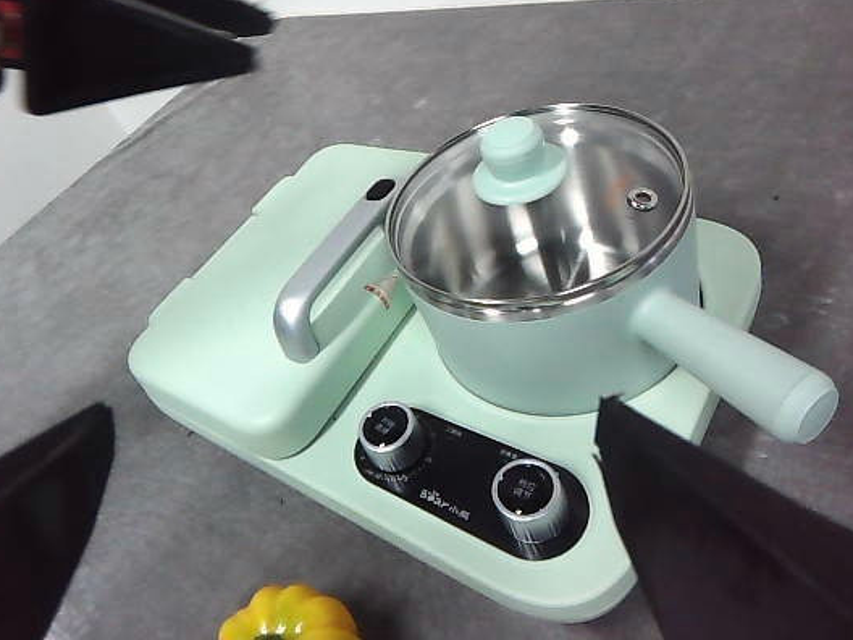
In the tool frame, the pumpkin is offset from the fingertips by 1.2 inches left, 9.1 inches down and 6.8 inches forward.
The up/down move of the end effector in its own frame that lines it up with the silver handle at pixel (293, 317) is 4.7 inches down.
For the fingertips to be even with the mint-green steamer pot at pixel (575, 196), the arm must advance 10.2 inches.
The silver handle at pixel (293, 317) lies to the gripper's left.
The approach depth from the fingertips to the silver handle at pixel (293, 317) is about 11.0 inches.
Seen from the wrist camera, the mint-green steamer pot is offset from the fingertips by 4.5 inches right.
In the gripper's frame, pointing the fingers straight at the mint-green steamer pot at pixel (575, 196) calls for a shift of 4.5 inches right and 1.5 inches down.
